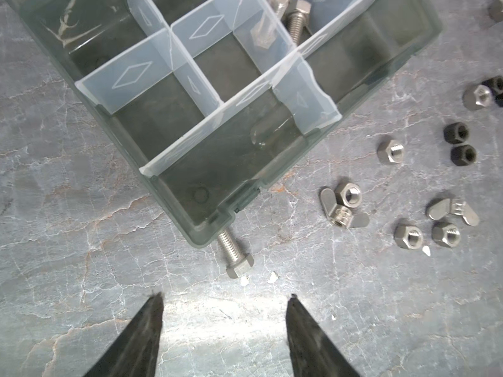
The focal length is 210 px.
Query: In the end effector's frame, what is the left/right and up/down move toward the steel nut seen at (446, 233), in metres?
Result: 0.254 m right, 0.064 m down
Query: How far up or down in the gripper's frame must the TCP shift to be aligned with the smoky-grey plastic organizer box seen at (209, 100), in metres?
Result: 0.070 m up
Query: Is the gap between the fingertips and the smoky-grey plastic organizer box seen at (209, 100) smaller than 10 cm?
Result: no
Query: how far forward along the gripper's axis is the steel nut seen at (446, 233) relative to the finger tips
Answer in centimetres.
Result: 12.5 cm
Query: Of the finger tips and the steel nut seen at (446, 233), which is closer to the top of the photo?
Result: the steel nut seen at (446, 233)
